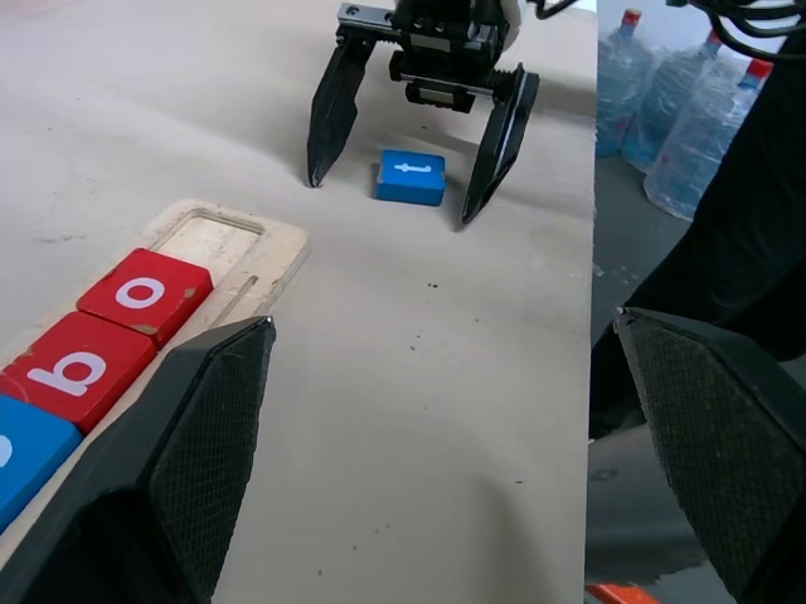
> To reach the block @ (x=153, y=292), which vertical direction in the picture must the blue tile travel? Return JSON.
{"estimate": "down"}
> As the image shows it, is the blue tile left or right of the block @ (x=153, y=292)? Return JSON.
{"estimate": "right"}
> In the robot's view, is the block @ (x=153, y=292) wider than 0.07 m? Return JSON.
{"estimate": false}
> Is the blue tile under 0.02 m wide? Return JSON.
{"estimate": false}
